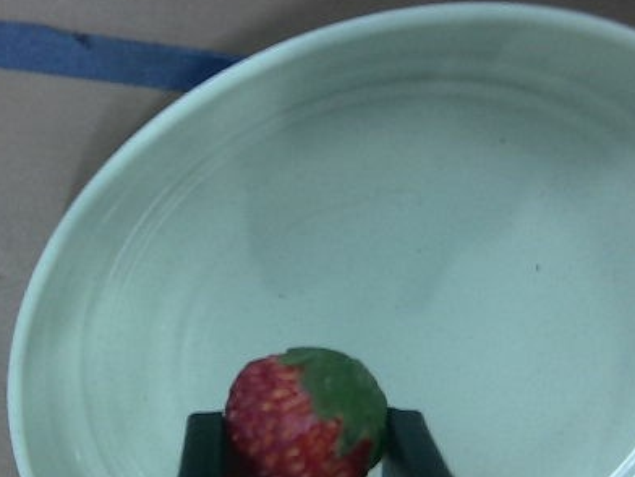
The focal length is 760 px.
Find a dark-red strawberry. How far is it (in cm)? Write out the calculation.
Position in the image: (306, 411)
Edge pixels: (226, 422), (383, 435)
Apparent span = √((383 - 226)² + (435 - 422)²) = 158 px
True span ≈ 3.0 cm
Distance from the camera = focal length · true span / apparent span = 760 · 3.0 / 158 = 14.4 cm
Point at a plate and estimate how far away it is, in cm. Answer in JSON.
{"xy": [493, 201], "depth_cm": 18.0}
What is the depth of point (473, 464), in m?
0.22
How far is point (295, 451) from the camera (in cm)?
13.9
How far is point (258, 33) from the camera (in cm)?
16.5
